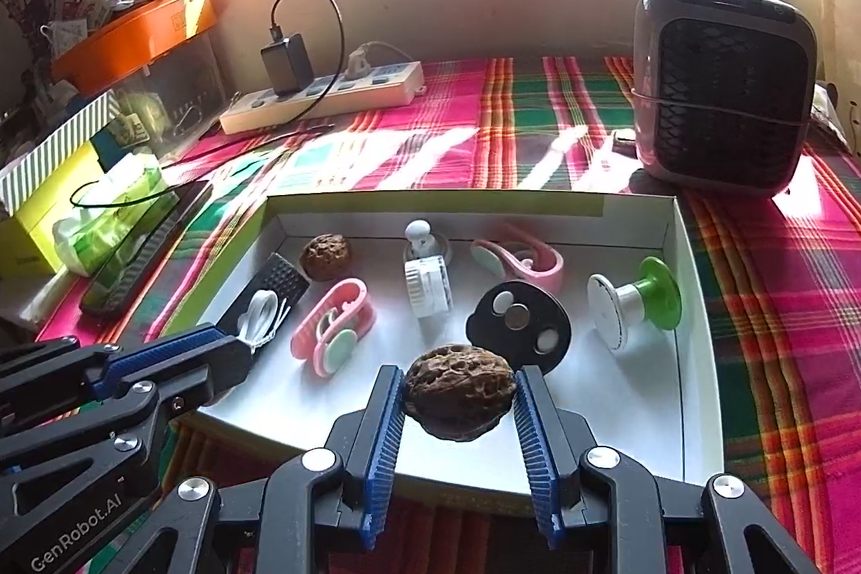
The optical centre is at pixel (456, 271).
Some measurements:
Estimate where the grey heater is relative to the camera in 3D, returning x, y, z in meters with axes x right, y down, z forward.

(0.153, -0.105, 0.188)

What is the camera-relative position of the black disc, in meters, with the axes x right, y down, z forward?

(0.025, 0.021, 0.168)

Report the vector from the camera to the green-and-white spool as three numbers in meters, with axes x right, y down, z forward.

(0.073, 0.013, 0.161)

